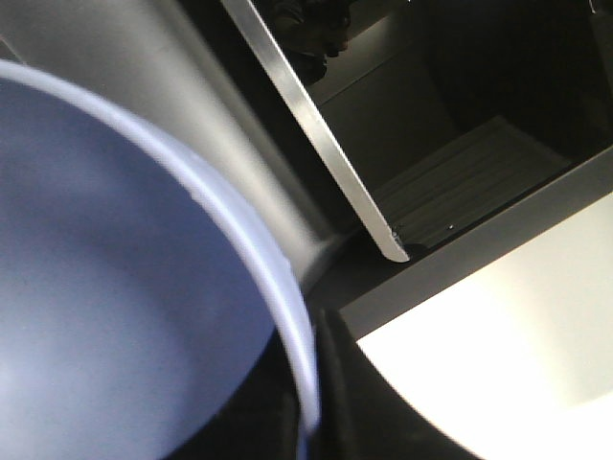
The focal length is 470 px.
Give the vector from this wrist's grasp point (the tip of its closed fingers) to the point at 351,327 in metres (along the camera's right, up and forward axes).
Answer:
(0.022, -0.028, 0.146)

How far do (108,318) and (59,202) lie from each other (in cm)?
4.4

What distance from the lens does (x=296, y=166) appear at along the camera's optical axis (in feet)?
1.079

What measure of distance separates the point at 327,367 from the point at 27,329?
5.19 inches

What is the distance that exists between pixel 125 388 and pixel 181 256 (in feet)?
0.169

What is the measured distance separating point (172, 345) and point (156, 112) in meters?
0.184

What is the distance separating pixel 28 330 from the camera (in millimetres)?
168

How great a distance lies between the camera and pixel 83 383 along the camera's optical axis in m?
0.166

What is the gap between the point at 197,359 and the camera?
6.36 inches

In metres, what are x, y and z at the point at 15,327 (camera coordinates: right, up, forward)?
(-0.104, -0.038, 0.167)

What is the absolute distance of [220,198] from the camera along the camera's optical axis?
0.344 feet

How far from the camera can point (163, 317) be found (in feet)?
0.542

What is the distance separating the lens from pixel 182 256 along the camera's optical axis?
0.158m

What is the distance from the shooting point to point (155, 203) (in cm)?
14.9

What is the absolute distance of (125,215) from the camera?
156 mm

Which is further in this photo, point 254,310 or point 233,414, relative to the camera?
point 254,310

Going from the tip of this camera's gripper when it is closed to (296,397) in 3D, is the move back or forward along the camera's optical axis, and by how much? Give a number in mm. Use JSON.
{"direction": "back", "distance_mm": 38}

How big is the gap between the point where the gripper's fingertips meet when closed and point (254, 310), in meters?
0.037

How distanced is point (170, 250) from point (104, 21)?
7.24 inches

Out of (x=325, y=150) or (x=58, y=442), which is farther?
(x=325, y=150)

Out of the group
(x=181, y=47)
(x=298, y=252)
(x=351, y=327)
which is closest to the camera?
(x=351, y=327)

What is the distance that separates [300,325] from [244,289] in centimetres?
5.9

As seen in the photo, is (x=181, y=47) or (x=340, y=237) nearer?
(x=181, y=47)

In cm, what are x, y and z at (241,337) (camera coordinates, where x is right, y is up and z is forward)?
(-2.2, -3.8, 15.3)

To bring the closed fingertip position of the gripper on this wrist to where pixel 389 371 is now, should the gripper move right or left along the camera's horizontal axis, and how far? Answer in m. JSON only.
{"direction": "right", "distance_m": 0.052}

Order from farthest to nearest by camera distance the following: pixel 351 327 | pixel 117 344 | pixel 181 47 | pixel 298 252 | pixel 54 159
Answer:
pixel 298 252, pixel 181 47, pixel 351 327, pixel 117 344, pixel 54 159

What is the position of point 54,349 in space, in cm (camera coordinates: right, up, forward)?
(-9.1, -4.6, 16.8)
